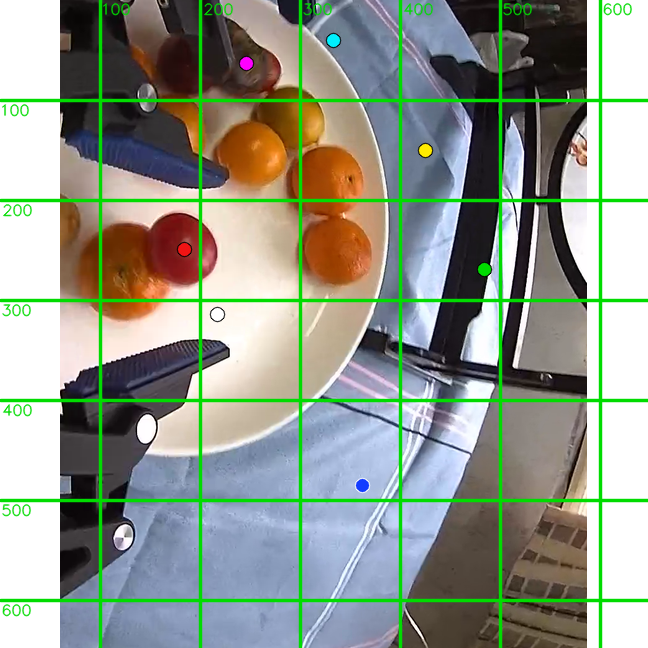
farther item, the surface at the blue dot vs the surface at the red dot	the surface at the blue dot
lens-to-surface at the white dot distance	20.8 cm
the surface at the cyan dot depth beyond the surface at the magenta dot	9.4 cm
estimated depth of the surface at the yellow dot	34.0 cm
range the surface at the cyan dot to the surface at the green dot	24.3 cm
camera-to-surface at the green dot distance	33.1 cm
